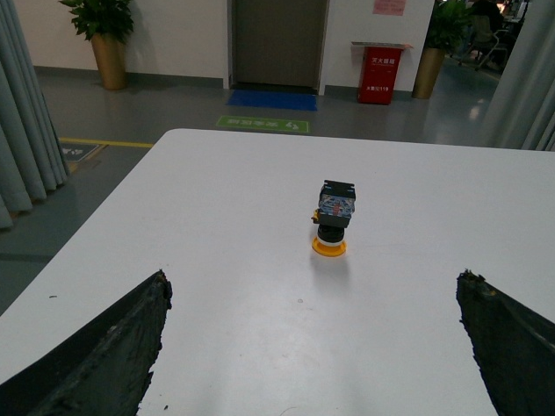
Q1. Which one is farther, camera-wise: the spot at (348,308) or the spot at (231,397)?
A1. the spot at (348,308)

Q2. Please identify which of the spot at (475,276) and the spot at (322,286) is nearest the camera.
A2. the spot at (475,276)

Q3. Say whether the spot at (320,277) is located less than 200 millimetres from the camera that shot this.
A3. no

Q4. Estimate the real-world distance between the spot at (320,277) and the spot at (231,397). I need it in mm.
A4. 148 millimetres

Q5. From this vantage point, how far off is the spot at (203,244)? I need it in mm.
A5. 400 millimetres

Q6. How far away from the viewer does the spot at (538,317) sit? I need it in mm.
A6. 80 millimetres

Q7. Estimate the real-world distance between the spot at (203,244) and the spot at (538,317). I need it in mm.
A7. 351 millimetres

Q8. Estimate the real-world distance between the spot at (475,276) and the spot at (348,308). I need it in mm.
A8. 230 millimetres

